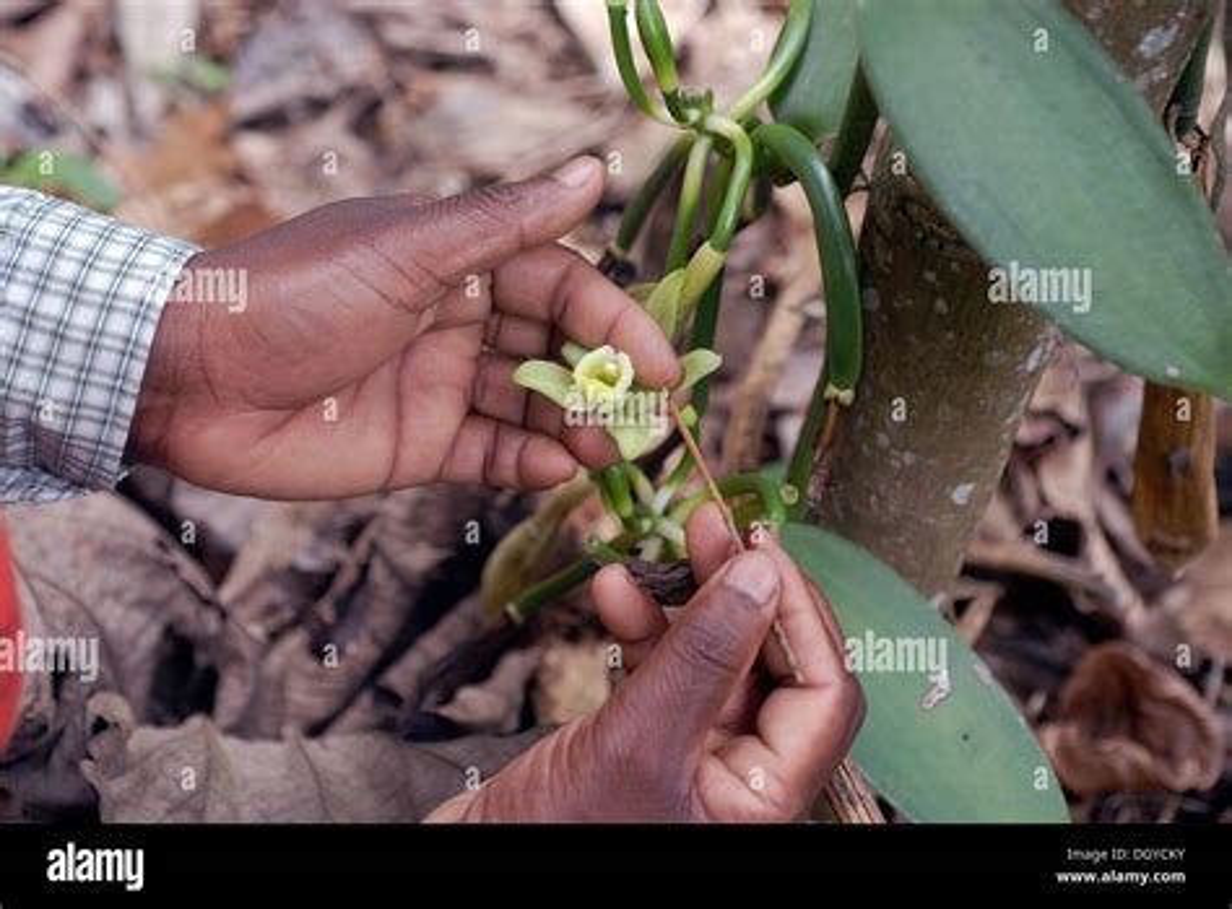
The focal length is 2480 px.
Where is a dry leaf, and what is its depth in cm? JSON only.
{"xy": [276, 772], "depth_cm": 77.3}
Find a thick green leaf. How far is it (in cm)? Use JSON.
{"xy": [900, 707], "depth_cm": 64.2}
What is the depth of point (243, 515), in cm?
89.8
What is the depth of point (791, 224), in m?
0.996
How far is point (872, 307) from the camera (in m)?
0.657
